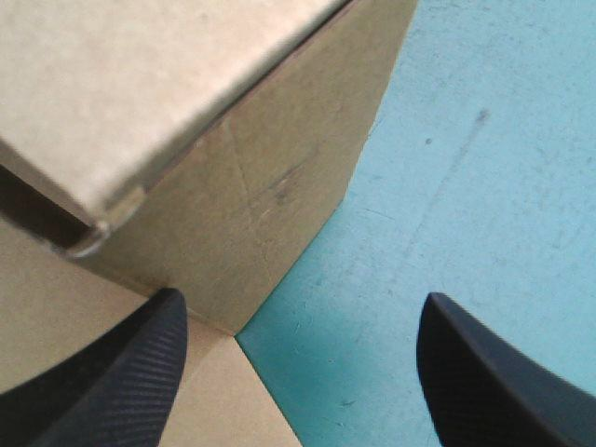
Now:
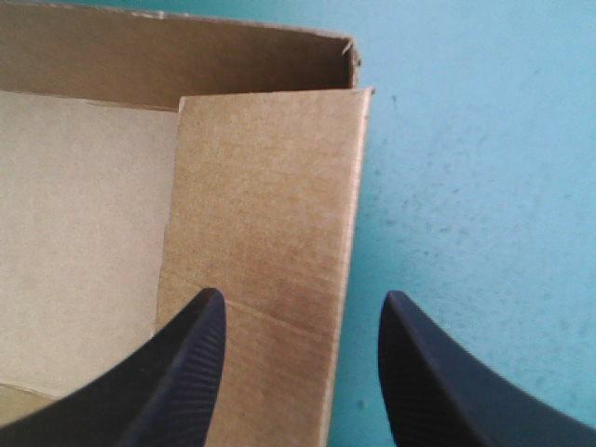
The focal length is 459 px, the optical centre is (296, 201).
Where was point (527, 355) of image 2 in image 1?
[576, 139]
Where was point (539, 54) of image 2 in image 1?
out of view
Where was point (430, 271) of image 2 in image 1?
[511, 54]
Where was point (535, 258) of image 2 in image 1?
out of view
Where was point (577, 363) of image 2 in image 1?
out of view
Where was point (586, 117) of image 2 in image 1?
out of view
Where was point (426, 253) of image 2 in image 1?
[511, 40]
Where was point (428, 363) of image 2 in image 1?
on the gripper
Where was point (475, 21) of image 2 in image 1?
out of view
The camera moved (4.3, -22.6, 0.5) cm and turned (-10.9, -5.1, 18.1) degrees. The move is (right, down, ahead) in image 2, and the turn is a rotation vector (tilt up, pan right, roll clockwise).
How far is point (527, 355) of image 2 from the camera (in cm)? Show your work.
Same point in image 1: (576, 139)
Lens distortion: small
Without the rotation = (576, 139) rotated by (10.9, 5.1, -18.1) degrees = (603, -63)
Disparity in y = -63 - 355 = -418 px
Pixels from centre = -63 - 201 = -264 px
Depth = (focal length * move down - pixels from centre * move ahead) / disparity = (459 * (-22.6) - (-264) * 0.5) / (-418) = (-10373.4 - (-132)) / (-418) = -10241.4 / (-418) = 24.5 cm
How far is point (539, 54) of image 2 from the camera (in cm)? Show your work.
Same point in image 1: out of view, so can't triangulate
Depth ≈ 24.4 cm
